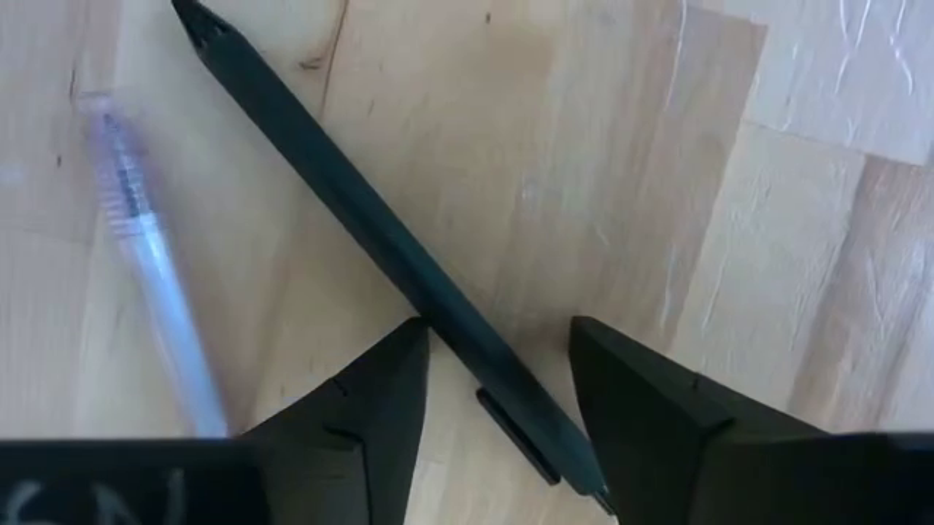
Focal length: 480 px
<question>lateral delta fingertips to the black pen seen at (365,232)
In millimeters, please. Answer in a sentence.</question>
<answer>The left/right gap between the gripper fingers and the black pen seen at (365,232) measures 32 millimeters left.</answer>
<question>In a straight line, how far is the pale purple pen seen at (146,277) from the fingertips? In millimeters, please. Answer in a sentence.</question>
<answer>The distance from the fingertips to the pale purple pen seen at (146,277) is 85 millimeters.</answer>
